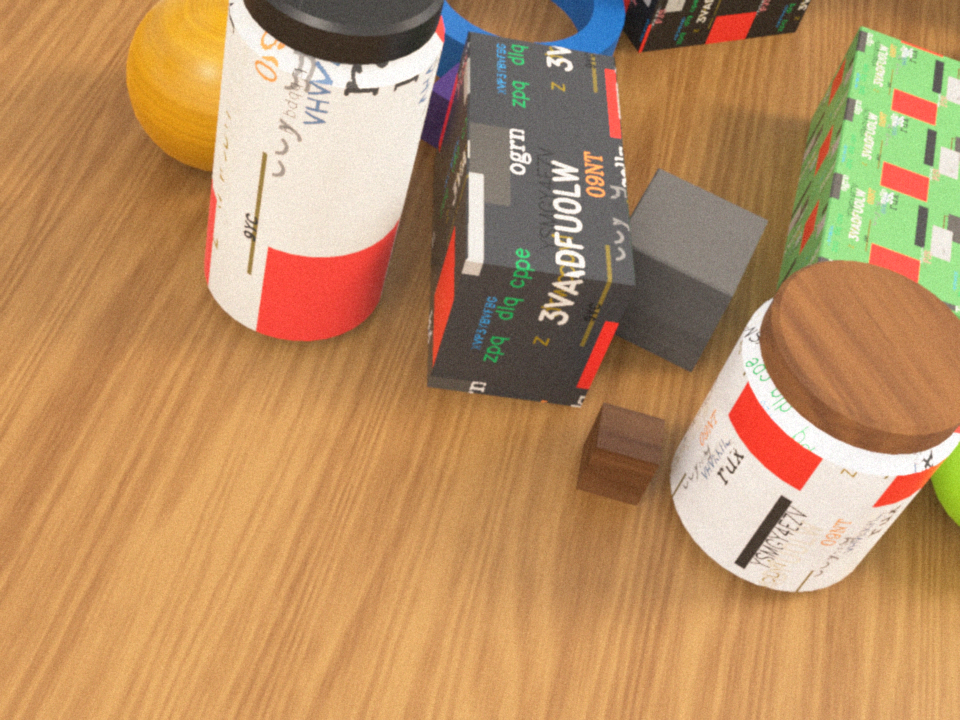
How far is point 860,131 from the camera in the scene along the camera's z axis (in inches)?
23.29

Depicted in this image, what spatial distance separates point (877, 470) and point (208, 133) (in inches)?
10.77

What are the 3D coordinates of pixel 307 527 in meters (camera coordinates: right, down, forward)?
(-0.059, 0.058, 0.484)

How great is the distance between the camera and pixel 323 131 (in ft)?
1.457

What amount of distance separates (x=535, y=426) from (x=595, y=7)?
0.769 feet

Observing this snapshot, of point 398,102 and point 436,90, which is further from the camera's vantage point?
point 436,90

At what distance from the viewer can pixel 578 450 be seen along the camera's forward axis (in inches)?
20.84

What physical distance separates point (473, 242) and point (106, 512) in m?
0.153

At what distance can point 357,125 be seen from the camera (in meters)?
0.444

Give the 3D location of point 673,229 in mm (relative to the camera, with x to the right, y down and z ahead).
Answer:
(75, -50, 544)

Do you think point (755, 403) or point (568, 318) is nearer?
point (755, 403)

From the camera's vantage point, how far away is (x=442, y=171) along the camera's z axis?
0.574 m

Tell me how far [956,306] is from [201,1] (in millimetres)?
310

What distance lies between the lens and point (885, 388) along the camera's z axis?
0.441 meters

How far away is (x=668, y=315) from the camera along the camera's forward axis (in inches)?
21.62

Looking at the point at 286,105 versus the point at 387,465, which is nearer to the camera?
the point at 286,105

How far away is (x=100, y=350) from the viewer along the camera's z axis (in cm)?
51.1

